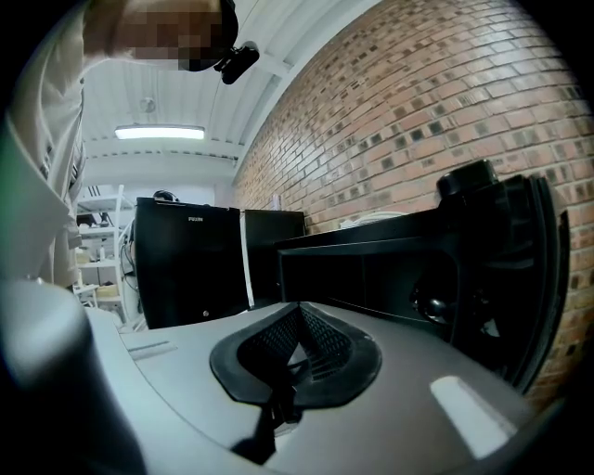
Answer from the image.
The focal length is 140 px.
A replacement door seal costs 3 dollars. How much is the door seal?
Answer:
3 dollars
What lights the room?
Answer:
A bright ceiling tube light
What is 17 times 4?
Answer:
68
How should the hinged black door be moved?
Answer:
Gently, by its edge
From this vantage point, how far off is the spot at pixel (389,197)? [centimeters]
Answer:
I'd say 44.6 cm.
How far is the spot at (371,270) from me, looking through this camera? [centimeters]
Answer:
Approximately 44.1 cm.
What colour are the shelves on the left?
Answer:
White
